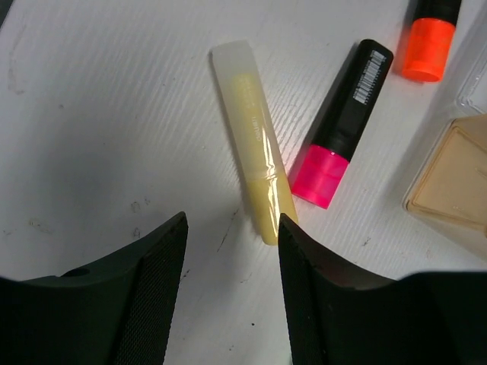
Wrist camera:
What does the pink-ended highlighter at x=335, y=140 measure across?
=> approximately 0.025 m
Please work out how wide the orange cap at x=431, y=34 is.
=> approximately 0.025 m
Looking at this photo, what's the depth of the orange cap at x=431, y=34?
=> approximately 0.179 m
